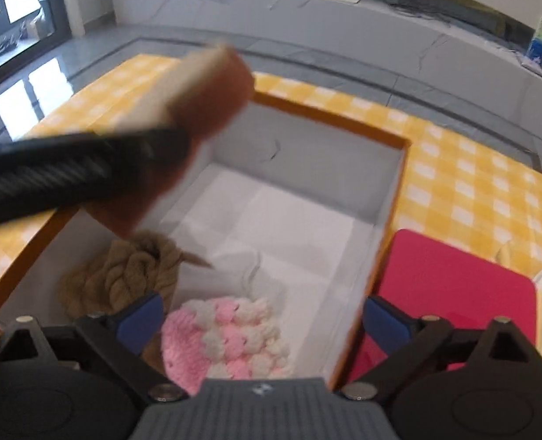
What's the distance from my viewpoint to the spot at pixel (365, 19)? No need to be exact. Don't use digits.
One hundred twenty-five centimetres.
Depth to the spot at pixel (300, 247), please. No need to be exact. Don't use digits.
Thirty-one centimetres.
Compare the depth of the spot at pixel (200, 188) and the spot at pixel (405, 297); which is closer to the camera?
The spot at pixel (405, 297).
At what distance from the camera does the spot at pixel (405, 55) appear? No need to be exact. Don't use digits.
One hundred twenty-nine centimetres.
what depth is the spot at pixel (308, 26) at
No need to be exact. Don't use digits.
One hundred forty centimetres.
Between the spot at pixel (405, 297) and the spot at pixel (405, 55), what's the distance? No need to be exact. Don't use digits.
One hundred forty-nine centimetres.
